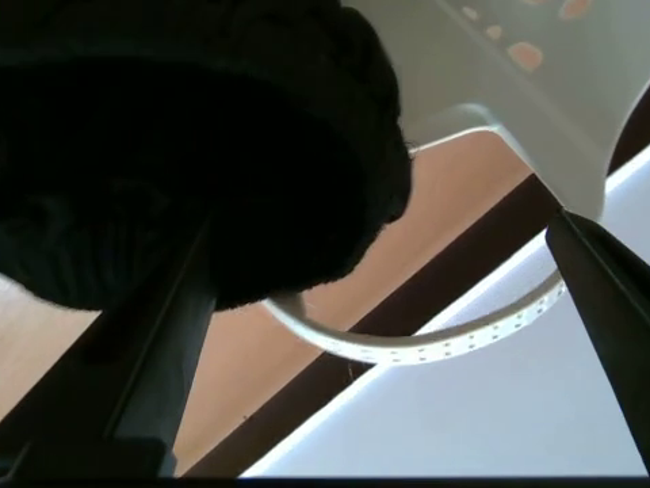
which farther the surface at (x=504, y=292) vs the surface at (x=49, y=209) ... The surface at (x=504, y=292)
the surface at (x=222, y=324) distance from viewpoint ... 692 mm
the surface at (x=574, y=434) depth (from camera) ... 447 mm
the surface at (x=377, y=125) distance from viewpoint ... 119 mm
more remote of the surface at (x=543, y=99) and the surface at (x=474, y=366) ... The surface at (x=474, y=366)
